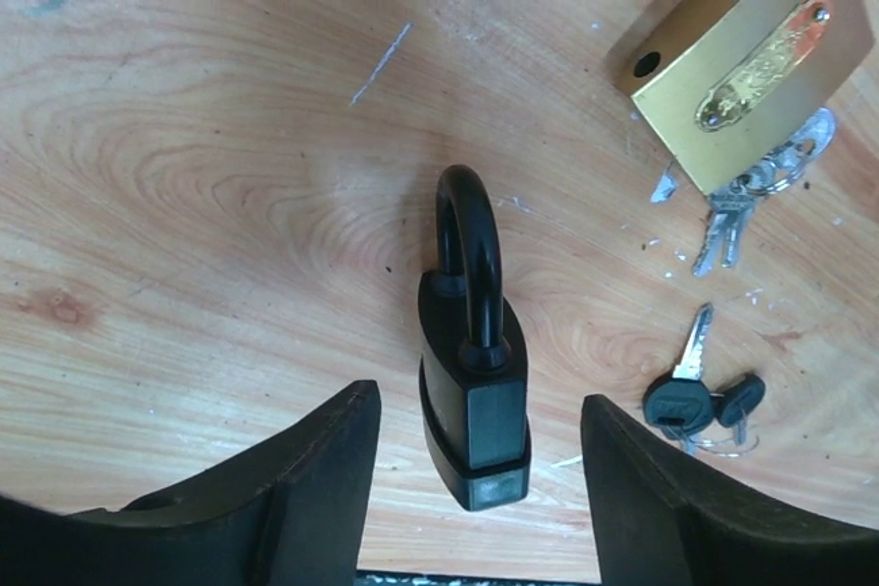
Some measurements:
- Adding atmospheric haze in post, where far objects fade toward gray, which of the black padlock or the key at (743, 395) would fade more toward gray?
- the key
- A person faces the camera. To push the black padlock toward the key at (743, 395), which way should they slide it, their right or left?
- left
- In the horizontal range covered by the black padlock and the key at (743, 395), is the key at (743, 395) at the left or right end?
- right
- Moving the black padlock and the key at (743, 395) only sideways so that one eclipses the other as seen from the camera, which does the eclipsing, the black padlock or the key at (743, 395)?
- the black padlock
